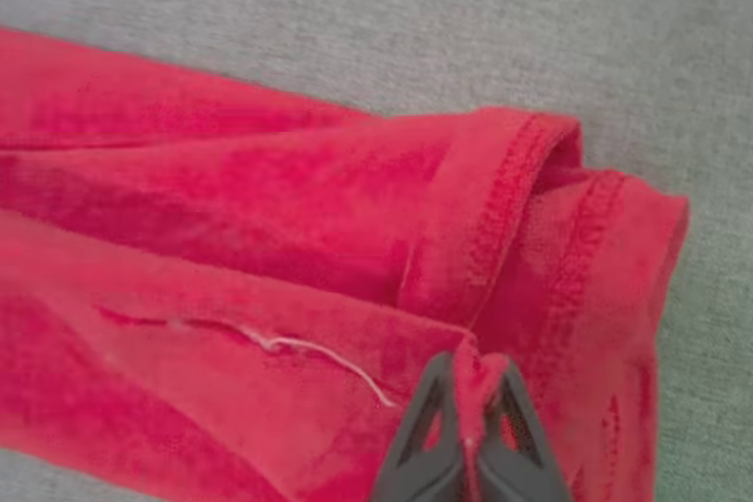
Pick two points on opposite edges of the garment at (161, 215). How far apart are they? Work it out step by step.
Actual span ≈ 10.5 cm
Edges: (114, 483), (188, 70)
Span in the image = √((188 − 114)² + (483 − 70)²) = 420 px
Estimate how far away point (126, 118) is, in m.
0.153
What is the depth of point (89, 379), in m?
0.155
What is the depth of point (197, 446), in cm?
14.9
